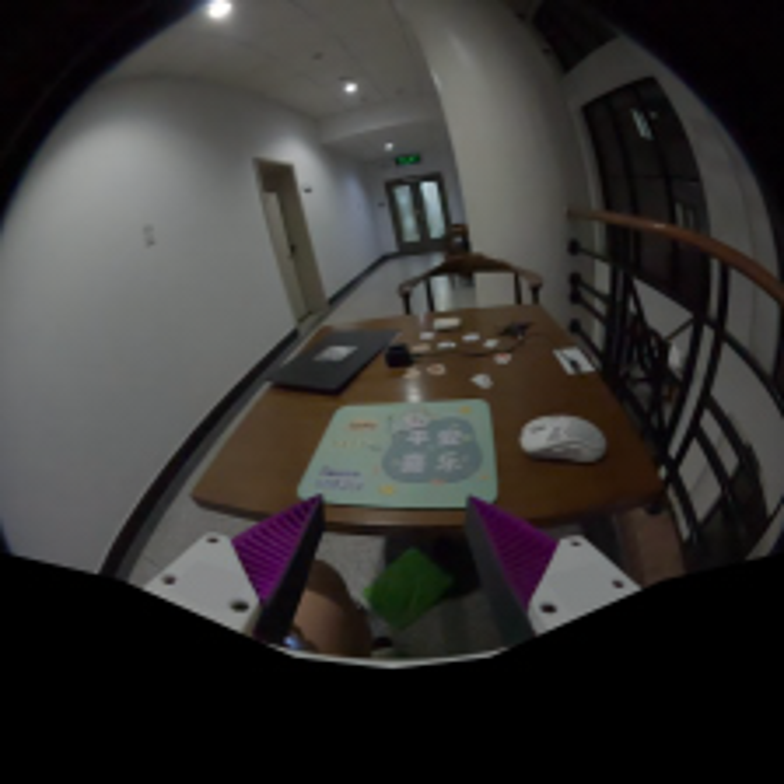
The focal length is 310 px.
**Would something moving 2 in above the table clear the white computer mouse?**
yes

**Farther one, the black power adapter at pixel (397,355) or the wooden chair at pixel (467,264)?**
the wooden chair

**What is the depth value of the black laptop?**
~27.8 in

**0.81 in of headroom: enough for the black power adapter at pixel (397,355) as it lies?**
no

